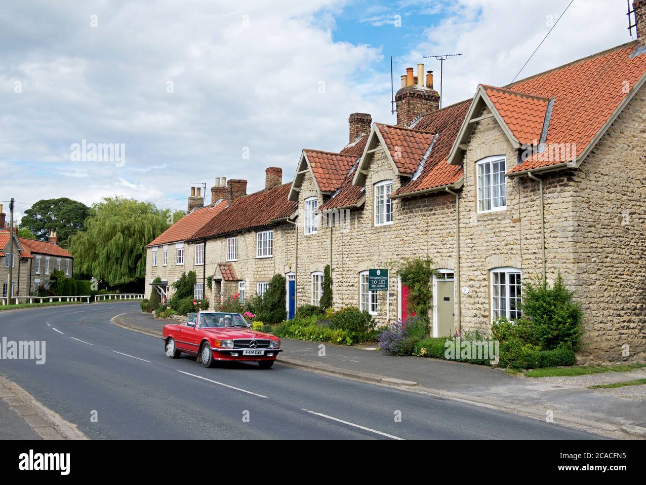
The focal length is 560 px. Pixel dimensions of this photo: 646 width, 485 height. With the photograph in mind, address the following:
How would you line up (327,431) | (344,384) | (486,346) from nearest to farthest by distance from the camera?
(327,431)
(344,384)
(486,346)

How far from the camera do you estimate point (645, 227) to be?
1643 cm

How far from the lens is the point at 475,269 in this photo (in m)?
17.4

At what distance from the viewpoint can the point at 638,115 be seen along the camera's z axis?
1640 centimetres

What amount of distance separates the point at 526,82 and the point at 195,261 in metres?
27.7

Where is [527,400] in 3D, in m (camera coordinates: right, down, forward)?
(4.07, 3.14, 11.18)

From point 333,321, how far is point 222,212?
21659 millimetres

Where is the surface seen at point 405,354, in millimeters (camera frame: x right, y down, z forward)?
(2645, 3577, 18002)

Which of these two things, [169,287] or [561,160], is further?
[169,287]

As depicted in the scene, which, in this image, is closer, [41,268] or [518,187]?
[518,187]

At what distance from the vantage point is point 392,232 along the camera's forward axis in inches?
832

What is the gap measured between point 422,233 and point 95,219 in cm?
5535

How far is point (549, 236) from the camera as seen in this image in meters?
15.2

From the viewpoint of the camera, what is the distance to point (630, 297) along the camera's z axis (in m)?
15.7

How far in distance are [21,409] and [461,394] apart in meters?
8.45

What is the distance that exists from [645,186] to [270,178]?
85.9 feet

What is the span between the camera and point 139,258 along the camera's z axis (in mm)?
63886

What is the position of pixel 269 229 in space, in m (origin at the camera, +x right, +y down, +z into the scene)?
(-2.93, -0.69, 30.92)

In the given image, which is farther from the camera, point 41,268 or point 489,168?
point 41,268

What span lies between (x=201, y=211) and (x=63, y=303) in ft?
66.7

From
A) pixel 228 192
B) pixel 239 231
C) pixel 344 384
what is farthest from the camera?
pixel 228 192

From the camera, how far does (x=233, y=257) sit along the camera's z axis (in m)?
35.4
